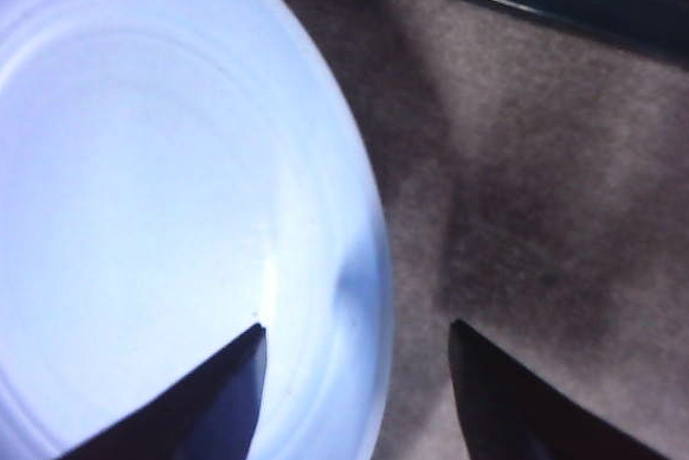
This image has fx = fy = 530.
my fingertips and the plate seen at column 120, row 189: how far apart?

The distance separating the plate seen at column 120, row 189 from the fingertips is 0.089 m.

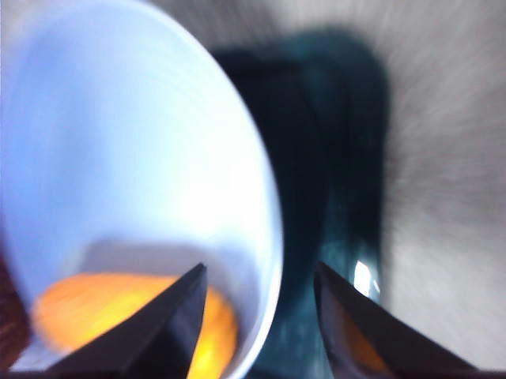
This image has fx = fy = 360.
my fingertips and the plate seen at column 143, row 158: how far apart?

The distance separating the plate seen at column 143, row 158 from the fingertips is 0.101 m.

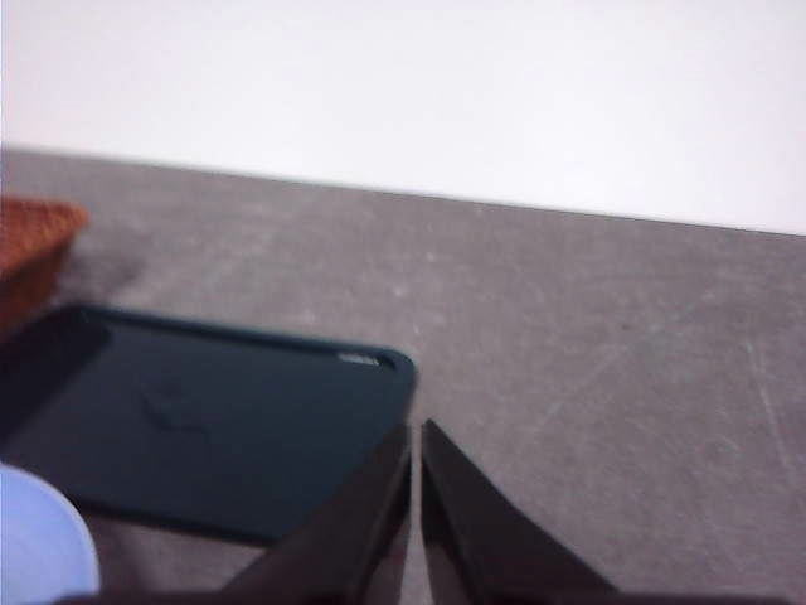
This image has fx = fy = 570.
my fingertips and the tray seen at column 203, row 422: how far apart?

The distance separating the tray seen at column 203, row 422 from the fingertips is 0.237 m.

